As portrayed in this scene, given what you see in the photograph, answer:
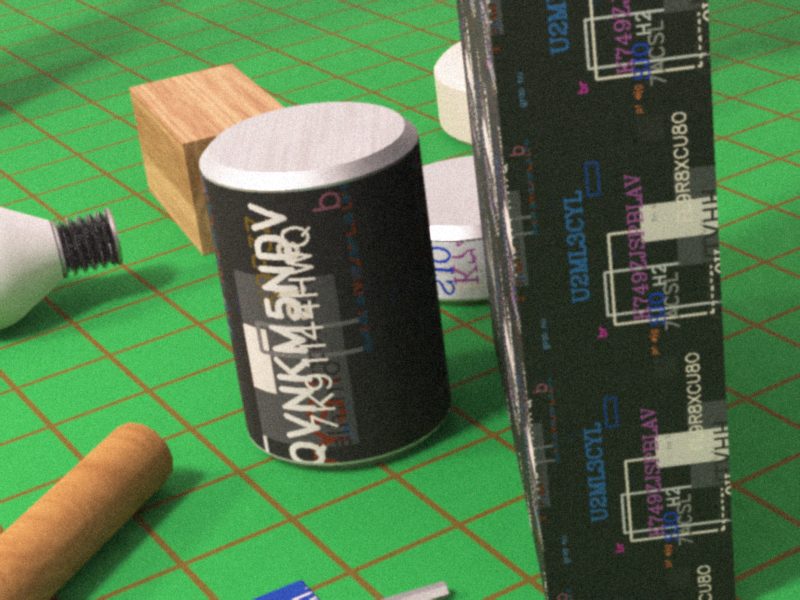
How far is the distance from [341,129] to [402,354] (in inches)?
3.08

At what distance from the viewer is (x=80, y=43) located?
1.12m

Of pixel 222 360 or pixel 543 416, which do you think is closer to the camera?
pixel 543 416

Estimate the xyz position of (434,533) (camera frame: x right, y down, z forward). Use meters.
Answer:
(0.011, 0.075, 0.555)

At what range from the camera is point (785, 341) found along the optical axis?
0.64 meters

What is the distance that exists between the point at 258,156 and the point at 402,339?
78 millimetres

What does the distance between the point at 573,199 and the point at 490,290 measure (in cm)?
19.1

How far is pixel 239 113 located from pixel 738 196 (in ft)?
0.74

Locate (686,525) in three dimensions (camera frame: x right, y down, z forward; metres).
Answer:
(0.080, 0.063, 0.488)

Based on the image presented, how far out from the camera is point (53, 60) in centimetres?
109.6

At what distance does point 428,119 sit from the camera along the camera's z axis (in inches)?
35.84

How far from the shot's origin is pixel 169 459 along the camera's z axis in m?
0.59

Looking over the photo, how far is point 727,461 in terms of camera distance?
48.0cm

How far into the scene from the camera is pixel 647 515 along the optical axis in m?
0.49

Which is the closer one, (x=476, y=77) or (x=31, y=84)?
(x=476, y=77)

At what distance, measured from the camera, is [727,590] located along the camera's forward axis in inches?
19.60

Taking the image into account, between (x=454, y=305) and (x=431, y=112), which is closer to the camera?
(x=454, y=305)
